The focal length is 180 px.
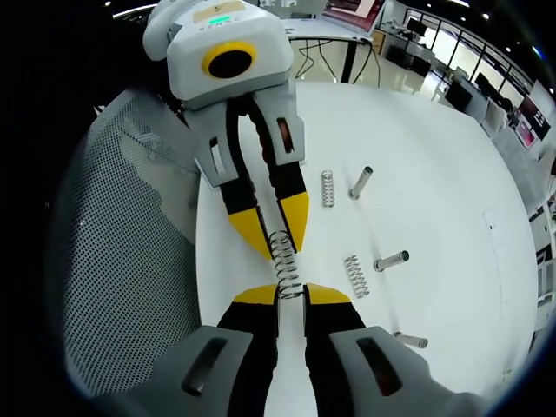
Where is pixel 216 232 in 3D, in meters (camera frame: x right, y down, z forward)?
(-0.088, 0.034, 0.224)

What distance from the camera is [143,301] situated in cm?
13.8

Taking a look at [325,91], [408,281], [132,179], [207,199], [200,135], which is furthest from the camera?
[325,91]

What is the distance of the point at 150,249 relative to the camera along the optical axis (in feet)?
0.566

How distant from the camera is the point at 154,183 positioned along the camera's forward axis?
199 mm

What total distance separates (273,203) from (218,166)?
0.426 ft

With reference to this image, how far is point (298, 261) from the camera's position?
0.676ft

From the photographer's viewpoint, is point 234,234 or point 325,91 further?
point 325,91

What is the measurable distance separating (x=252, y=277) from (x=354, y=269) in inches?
4.78

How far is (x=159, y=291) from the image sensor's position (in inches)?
6.43

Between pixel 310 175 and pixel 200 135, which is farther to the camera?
pixel 310 175

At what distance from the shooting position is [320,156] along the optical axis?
28.3cm

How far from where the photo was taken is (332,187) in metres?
0.252

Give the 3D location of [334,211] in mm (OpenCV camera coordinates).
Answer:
(66, 7, 238)

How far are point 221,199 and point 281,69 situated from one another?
7.73 inches

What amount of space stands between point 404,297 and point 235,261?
0.221 meters

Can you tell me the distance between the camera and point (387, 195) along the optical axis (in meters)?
0.251
